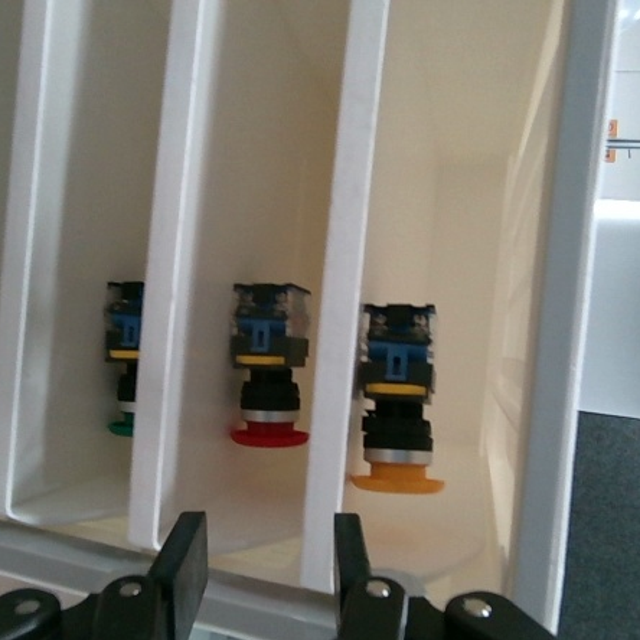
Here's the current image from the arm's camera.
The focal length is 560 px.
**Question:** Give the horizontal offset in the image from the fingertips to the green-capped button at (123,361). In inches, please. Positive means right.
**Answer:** -3

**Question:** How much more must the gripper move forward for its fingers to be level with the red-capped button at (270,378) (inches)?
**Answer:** 4

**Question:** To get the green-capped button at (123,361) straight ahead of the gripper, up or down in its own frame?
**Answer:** up

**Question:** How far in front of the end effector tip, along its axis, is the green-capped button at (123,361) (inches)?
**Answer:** 5

